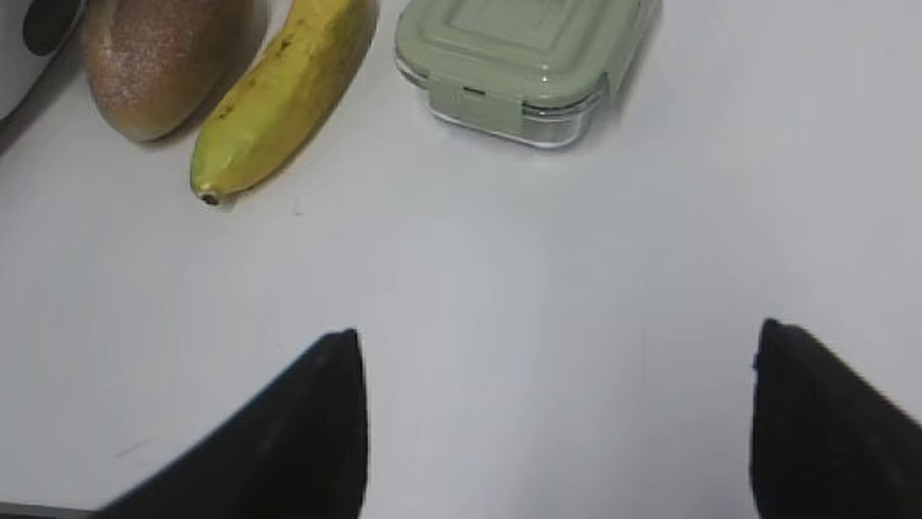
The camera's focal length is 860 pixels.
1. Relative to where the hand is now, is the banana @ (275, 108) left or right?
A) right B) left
B
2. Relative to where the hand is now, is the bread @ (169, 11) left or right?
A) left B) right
A
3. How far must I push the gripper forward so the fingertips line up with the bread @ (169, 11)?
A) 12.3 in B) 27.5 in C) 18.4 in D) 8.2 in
A
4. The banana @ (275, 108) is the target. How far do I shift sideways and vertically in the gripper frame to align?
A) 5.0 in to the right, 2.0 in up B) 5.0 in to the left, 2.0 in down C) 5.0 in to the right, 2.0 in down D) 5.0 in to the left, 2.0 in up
B
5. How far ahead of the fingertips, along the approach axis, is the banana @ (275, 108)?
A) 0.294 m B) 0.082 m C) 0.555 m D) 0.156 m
A
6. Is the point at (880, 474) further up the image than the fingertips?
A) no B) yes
A
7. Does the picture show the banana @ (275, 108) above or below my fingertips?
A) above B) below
A
